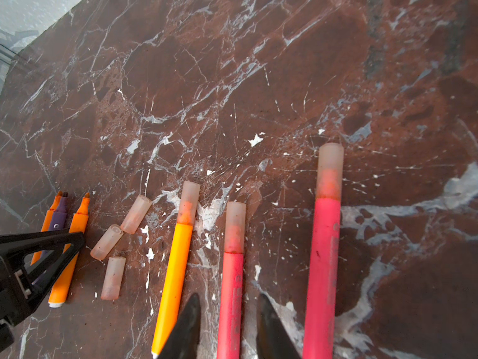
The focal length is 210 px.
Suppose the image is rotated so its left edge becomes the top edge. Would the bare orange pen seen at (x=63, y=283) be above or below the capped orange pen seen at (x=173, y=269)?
above
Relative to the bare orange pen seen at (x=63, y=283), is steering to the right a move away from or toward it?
away from
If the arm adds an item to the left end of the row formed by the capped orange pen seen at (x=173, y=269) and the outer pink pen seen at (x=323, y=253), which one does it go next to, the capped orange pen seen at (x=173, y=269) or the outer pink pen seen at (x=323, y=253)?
the capped orange pen
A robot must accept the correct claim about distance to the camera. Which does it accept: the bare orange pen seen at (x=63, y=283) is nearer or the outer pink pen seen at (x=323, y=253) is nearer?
the outer pink pen is nearer
